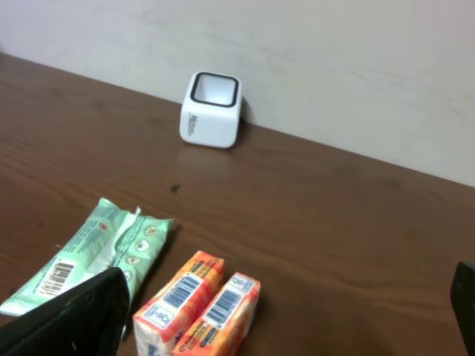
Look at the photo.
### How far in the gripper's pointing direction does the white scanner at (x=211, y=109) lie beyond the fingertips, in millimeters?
around 415mm

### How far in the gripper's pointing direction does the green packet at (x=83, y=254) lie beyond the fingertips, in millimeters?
around 133mm

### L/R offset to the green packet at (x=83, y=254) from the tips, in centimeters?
left by 16.1cm

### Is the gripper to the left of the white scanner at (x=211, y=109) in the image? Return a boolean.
false

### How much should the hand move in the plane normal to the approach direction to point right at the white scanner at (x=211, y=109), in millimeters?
left by 114mm; down by 38mm

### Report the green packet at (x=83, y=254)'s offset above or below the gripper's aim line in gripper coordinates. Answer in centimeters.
down by 9.2cm

